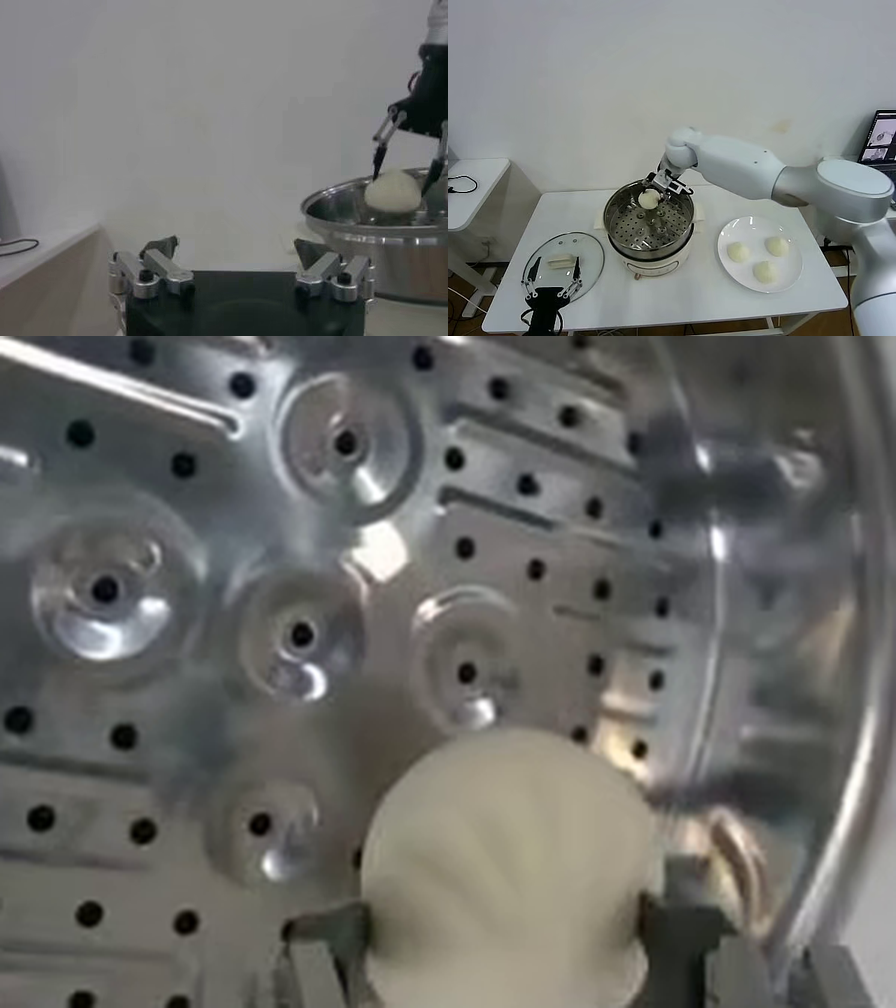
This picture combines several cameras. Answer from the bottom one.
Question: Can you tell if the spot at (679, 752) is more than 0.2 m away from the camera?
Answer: Yes

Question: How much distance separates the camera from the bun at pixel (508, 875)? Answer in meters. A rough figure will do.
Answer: 0.24 m

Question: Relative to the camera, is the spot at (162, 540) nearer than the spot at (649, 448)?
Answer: Yes

